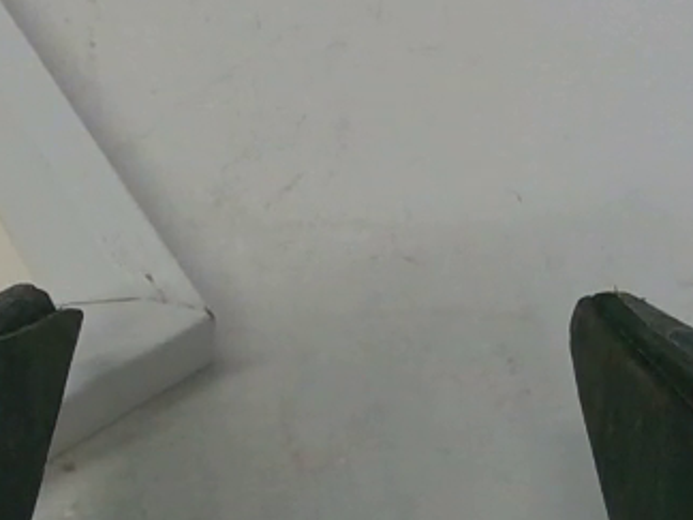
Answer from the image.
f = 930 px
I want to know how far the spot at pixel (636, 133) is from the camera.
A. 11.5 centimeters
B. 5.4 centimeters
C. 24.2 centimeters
C. 24.2 centimeters
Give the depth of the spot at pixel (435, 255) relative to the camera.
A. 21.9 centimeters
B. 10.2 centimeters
A. 21.9 centimeters
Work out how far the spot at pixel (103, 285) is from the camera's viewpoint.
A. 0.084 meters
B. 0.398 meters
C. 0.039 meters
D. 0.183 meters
D. 0.183 meters
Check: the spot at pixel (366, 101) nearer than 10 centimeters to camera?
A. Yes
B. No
B. No
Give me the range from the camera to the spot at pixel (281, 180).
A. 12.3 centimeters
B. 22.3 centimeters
B. 22.3 centimeters
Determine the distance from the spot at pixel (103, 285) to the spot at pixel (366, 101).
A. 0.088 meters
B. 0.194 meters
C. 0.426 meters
A. 0.088 meters
